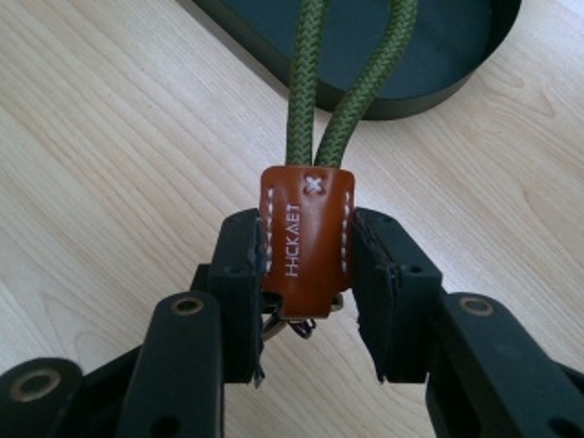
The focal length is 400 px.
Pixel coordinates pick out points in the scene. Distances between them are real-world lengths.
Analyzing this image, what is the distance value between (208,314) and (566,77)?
0.908ft

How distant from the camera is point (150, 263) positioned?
0.218m

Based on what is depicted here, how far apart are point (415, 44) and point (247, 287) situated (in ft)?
0.739

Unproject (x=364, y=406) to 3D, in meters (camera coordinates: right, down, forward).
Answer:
(0.038, 0.099, 0.211)

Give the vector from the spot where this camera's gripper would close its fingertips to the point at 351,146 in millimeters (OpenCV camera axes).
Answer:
(31, -49, 122)

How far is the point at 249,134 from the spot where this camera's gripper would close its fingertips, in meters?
0.136

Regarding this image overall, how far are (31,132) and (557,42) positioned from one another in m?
0.326

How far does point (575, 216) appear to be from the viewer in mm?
234

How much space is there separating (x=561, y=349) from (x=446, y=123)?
140 millimetres

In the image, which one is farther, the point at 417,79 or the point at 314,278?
the point at 417,79

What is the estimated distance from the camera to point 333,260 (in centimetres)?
10.1

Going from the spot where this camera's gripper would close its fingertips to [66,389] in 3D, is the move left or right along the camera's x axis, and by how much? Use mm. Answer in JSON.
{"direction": "left", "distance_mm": 34}

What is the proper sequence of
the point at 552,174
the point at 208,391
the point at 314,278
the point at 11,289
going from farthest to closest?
1. the point at 552,174
2. the point at 11,289
3. the point at 314,278
4. the point at 208,391

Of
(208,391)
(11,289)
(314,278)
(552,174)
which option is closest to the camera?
(208,391)

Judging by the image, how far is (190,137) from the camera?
0.231 metres

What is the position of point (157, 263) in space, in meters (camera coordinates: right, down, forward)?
(-0.075, 0.025, 0.218)

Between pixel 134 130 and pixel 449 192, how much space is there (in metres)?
0.188

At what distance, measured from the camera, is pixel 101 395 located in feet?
0.201

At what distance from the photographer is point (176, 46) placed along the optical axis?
24.1 centimetres

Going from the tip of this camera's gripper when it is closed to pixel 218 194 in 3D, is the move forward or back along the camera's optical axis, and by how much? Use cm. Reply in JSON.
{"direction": "forward", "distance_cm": 11.4}

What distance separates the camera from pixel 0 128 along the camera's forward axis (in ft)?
0.745

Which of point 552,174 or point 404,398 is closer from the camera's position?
point 404,398

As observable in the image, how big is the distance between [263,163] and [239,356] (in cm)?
16.4

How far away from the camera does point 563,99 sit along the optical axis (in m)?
0.247

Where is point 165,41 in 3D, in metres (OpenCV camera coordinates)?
(-0.079, -0.110, 0.241)

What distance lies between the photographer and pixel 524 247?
230 millimetres

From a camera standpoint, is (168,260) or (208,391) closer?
(208,391)
